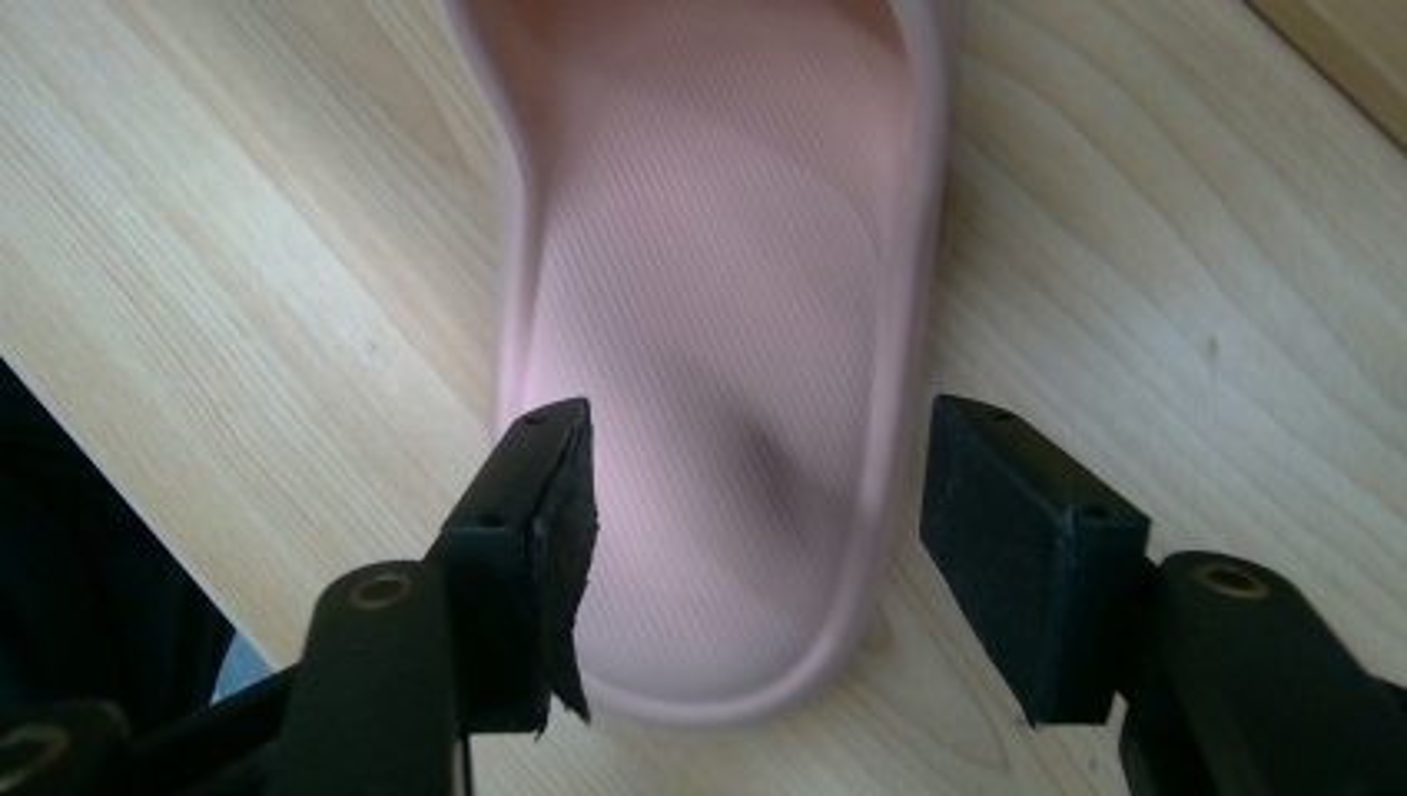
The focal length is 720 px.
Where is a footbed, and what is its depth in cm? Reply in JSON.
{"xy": [715, 250], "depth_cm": 14.4}
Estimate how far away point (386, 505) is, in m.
0.18
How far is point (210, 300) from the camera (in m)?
0.18
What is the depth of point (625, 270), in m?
0.14
